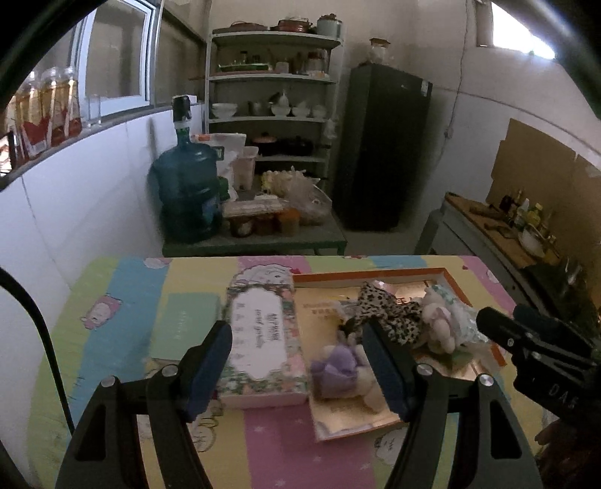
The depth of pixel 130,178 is 22.2 in.
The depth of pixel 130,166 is 21.6 in.
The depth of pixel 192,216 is 33.2 in.
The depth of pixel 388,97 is 50.5 in.
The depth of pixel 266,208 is 35.8 in.
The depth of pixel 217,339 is 3.9 in.
